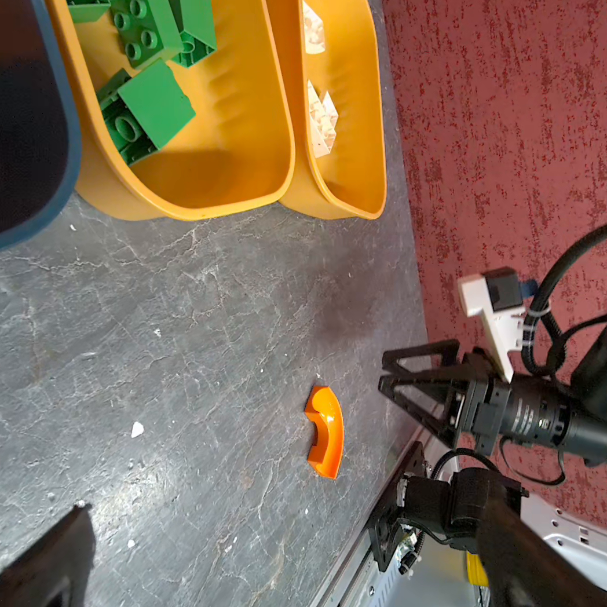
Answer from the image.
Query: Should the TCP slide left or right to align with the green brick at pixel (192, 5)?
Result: left
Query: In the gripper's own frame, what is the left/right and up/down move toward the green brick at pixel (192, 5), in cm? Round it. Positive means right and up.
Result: -6, 14
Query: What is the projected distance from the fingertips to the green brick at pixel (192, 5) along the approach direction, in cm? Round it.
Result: 26
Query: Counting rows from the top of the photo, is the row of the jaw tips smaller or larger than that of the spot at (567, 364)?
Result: larger
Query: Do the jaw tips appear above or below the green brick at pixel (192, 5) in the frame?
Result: below
